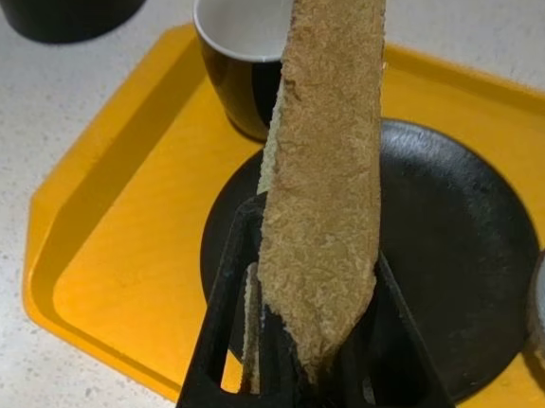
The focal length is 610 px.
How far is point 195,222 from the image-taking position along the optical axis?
16.33 inches

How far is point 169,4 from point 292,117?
0.47m

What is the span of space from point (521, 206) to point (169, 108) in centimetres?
25.0

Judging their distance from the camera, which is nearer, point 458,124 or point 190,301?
point 190,301

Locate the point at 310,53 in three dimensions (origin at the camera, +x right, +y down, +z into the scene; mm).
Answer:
(6, -25, 105)

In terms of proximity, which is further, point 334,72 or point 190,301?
point 190,301

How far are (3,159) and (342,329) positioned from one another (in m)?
0.43

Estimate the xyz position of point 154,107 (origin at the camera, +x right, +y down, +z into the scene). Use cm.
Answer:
(-8.6, -6.9, 44.5)

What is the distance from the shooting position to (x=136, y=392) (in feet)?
1.18

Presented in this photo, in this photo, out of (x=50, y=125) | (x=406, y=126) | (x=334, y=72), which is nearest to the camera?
(x=334, y=72)

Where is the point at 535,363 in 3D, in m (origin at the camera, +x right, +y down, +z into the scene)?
(0.151, 0.091, 0.353)

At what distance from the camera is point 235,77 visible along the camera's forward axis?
0.38 metres

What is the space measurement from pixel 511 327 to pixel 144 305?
0.719ft

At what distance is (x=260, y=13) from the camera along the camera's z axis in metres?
0.42

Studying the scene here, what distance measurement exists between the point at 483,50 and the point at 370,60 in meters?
0.41

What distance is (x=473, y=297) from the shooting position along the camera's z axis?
14.23 inches

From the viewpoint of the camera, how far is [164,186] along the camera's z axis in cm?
43.1

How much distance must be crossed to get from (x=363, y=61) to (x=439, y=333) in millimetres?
278

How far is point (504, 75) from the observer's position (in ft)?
1.53

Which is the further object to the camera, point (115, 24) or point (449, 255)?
point (115, 24)

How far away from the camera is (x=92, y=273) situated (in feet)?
1.31

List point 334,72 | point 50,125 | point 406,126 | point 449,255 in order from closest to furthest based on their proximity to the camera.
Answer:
point 334,72 → point 449,255 → point 406,126 → point 50,125

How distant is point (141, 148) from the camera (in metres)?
0.44
